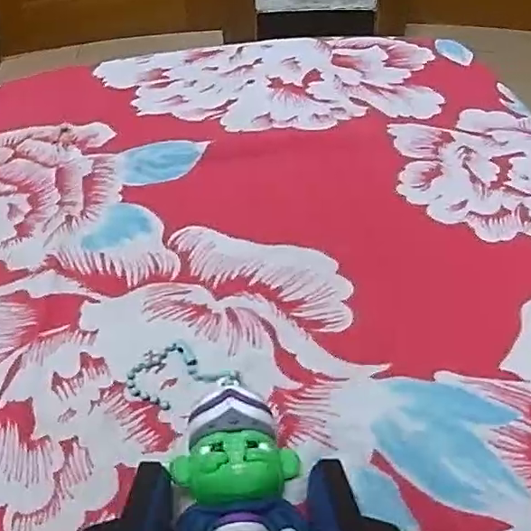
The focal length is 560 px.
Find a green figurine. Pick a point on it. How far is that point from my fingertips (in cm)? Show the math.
Where the fingertips would meet: pixel (240, 491), depth ≈ 12.9 cm
Green figurine: pixel (241, 524), depth ≈ 11.4 cm
Forward = object depth - fingertip depth = 11.4 - 12.9 = -1.5 cm
Right of the fingertips ≈ 0.0 cm
Down from the fingertips ≈ 0.3 cm
Total distance = √(forward² + right² + down²) = √((-1.5)² + 0.0² + 0.3²) = 1.5 cm
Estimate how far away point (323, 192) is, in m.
0.198
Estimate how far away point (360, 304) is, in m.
0.164
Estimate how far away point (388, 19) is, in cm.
142.4
